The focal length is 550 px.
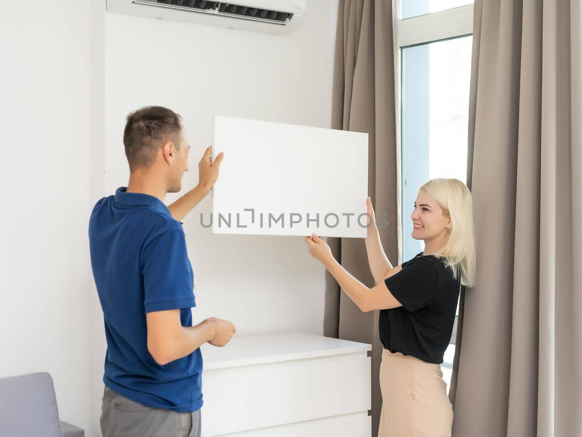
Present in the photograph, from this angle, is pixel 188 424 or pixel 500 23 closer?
pixel 188 424

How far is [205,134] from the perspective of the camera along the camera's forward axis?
2.55 m

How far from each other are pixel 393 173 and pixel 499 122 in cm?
66

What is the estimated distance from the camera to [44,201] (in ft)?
7.53

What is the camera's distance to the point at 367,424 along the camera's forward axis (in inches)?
90.6

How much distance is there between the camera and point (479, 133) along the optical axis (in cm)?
207

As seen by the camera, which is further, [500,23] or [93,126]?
[93,126]

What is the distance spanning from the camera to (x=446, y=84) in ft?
8.37

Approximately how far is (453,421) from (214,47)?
6.30 ft

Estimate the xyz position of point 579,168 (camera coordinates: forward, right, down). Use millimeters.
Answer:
(1762, 927, -160)

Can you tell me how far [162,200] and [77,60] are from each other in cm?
125

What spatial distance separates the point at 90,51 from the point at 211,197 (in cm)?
96

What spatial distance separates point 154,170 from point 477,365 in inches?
53.4

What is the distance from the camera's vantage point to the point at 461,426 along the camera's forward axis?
2.04 m

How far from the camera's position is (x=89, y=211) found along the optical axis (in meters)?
2.40

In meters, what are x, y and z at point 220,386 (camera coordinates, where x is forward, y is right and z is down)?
(1.96, -0.25, 0.60)

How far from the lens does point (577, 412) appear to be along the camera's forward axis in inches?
68.8

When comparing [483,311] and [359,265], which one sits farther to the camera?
[359,265]

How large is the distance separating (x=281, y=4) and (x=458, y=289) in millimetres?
1502

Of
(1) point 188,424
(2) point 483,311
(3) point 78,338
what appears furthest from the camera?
(3) point 78,338

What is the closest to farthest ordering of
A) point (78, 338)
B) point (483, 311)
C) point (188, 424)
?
point (188, 424), point (483, 311), point (78, 338)

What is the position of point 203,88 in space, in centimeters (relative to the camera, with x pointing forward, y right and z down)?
(255, -41, -60)

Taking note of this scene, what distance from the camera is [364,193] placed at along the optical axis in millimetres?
2317
